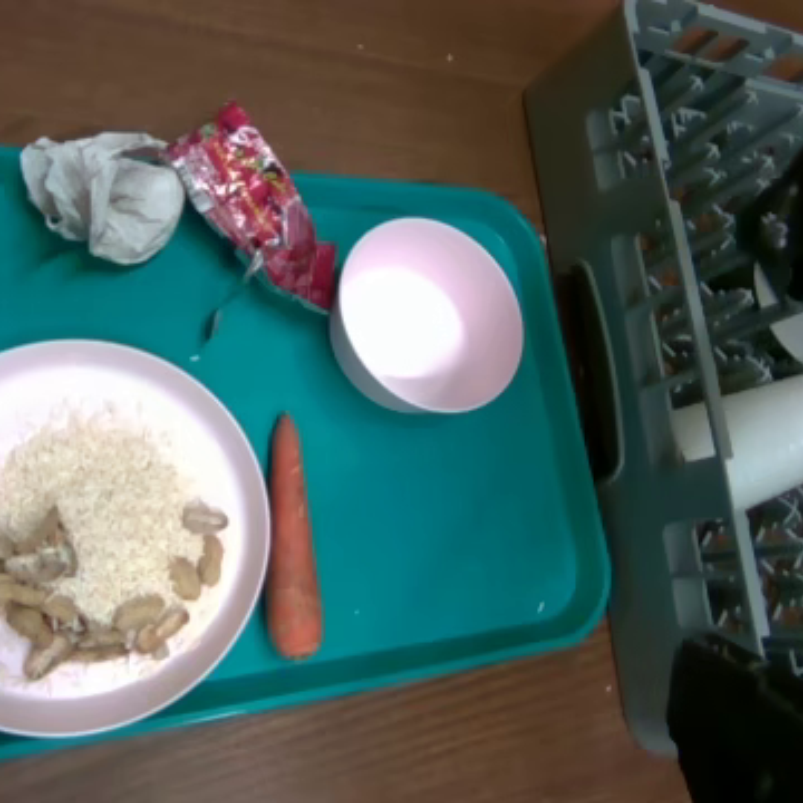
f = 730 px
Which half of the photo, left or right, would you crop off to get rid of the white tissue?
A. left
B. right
A
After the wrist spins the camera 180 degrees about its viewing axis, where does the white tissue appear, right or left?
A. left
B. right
B
